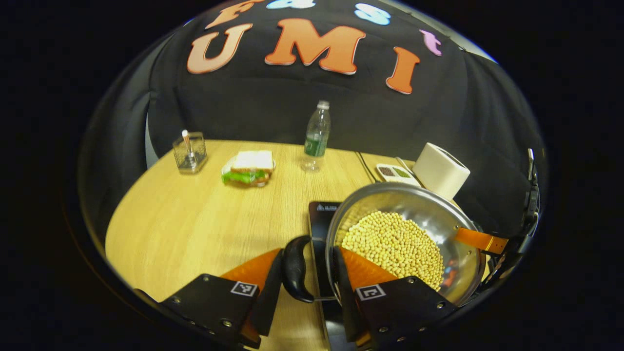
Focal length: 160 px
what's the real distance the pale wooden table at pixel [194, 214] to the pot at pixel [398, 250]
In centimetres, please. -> 38.6 centimetres
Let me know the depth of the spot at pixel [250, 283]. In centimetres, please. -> 7.2 centimetres
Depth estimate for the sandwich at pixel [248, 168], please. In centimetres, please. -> 36.6 centimetres
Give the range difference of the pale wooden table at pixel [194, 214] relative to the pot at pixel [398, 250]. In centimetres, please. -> 6.3 centimetres
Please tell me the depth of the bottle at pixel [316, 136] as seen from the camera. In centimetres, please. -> 39.5 centimetres
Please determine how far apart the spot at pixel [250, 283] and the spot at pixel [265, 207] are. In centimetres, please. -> 25.3 centimetres
